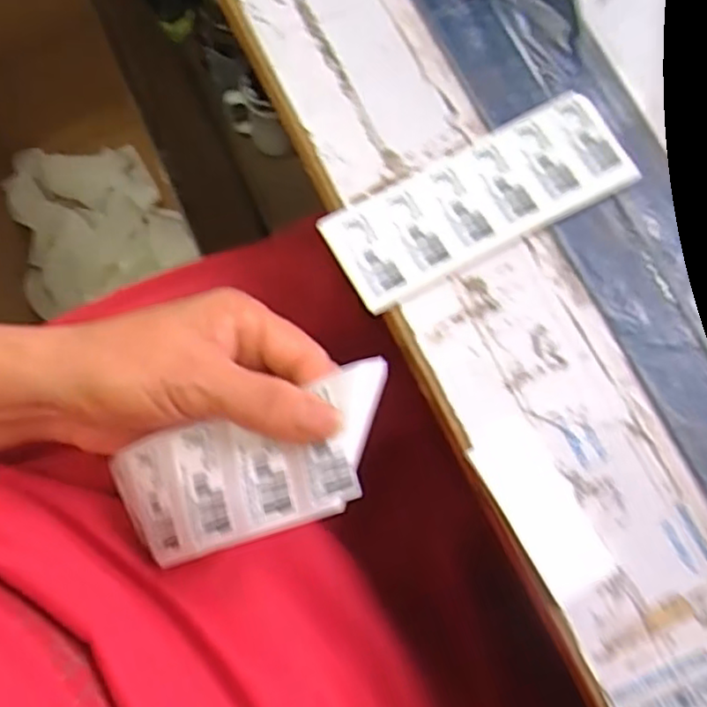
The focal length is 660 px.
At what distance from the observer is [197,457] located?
0.267 meters

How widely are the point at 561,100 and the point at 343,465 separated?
0.227 metres

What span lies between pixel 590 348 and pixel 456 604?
0.560 feet

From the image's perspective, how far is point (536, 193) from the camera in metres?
0.334

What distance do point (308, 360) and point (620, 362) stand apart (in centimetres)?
15.5

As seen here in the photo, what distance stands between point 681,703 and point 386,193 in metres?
0.268

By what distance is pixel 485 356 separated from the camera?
1.060 feet

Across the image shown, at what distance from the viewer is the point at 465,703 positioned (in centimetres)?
36.4

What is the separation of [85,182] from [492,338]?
3.297 feet

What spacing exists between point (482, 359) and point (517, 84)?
0.506 ft

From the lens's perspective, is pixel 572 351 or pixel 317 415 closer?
pixel 317 415

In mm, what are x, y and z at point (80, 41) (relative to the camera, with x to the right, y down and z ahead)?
(-370, -423, 902)

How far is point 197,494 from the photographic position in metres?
0.264

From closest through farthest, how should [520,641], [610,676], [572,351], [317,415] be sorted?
[317,415]
[610,676]
[572,351]
[520,641]

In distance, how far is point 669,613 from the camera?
11.57 inches

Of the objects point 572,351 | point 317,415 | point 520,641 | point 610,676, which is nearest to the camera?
point 317,415

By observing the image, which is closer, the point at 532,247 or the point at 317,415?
the point at 317,415

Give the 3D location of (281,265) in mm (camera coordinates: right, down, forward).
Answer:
(-47, -57, 435)

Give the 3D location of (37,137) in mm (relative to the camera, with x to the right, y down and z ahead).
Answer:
(-491, -335, 1033)

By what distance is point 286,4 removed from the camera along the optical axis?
0.373 metres

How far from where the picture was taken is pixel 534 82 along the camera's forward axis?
14.17 inches

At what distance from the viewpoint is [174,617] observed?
270 millimetres

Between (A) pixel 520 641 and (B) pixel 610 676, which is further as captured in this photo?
(A) pixel 520 641
